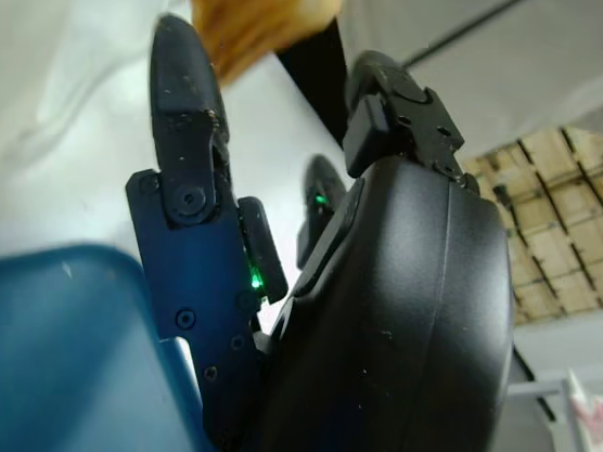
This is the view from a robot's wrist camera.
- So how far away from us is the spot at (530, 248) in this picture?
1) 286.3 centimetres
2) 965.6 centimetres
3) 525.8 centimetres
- 1
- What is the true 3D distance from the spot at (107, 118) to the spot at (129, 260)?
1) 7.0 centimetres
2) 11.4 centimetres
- 2
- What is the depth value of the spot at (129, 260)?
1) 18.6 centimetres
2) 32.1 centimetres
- 1
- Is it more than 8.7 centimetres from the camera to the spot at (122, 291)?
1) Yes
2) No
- 1
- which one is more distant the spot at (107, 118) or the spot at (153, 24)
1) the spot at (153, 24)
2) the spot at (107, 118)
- 1
